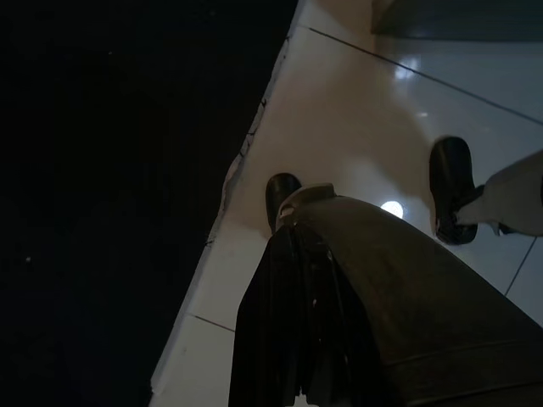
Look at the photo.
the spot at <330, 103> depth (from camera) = 59.6 cm
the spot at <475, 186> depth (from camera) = 62.0 cm
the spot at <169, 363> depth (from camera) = 64.3 cm
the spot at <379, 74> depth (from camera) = 59.3 cm
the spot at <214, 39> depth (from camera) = 55.9 cm
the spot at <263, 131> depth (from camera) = 59.7 cm
